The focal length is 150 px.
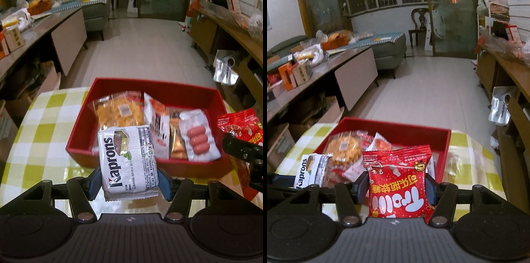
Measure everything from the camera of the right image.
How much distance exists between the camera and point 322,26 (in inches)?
78.07

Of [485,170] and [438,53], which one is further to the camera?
[438,53]

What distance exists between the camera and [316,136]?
18.32 inches

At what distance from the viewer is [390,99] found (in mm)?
1125

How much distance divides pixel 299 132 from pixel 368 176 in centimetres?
67.3

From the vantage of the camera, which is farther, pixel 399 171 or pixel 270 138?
pixel 270 138

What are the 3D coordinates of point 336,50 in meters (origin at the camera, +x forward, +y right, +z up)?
(1.104, -0.535, 0.713)

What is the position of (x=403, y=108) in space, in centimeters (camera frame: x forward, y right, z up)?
(101.1, 3.2, 15.6)

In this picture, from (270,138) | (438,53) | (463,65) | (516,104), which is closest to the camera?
(516,104)

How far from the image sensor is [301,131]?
2.001 feet

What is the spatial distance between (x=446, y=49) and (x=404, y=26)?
1.364m

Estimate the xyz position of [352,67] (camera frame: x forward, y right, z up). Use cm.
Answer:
(85.1, -28.6, 40.5)

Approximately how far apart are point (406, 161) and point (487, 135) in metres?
0.764

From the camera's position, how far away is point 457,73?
56.23 inches

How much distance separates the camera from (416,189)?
0.396ft

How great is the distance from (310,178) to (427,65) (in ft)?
5.910

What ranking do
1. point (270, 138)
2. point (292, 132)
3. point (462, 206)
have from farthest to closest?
point (292, 132), point (270, 138), point (462, 206)

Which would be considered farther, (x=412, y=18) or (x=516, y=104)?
(x=412, y=18)

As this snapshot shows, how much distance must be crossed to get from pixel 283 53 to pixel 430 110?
198.1 centimetres

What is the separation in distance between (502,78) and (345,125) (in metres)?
0.904

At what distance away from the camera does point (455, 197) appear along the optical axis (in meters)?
0.074

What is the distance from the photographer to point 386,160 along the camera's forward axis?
0.456ft

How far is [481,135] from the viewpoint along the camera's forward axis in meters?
0.734
